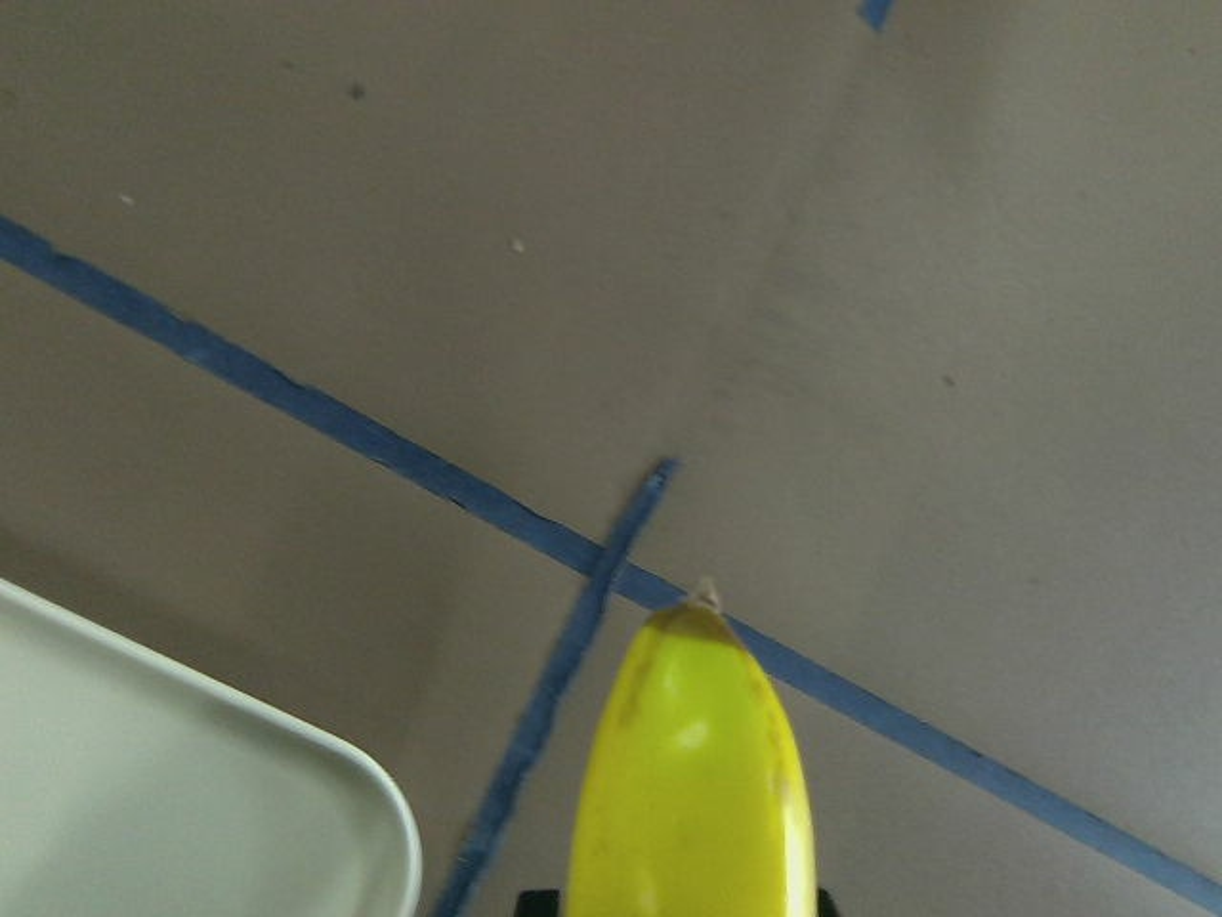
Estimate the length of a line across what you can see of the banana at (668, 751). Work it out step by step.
Real size ≈ 3.4 cm
Edges: (592, 751), (797, 751)
Apparent size = 797 - 592 = 205 px
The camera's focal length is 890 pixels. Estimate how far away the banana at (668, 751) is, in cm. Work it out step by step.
Distance = focal length * real size / apparent size = 890 * 3.4 / 205 = 14.8 cm
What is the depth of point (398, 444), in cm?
25.1
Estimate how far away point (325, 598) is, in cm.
24.3
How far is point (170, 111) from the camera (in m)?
0.24
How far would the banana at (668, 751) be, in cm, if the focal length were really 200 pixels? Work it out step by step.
Distance = focal length * real size / apparent size = 200 * 3.4 / 205 = 3.3 cm
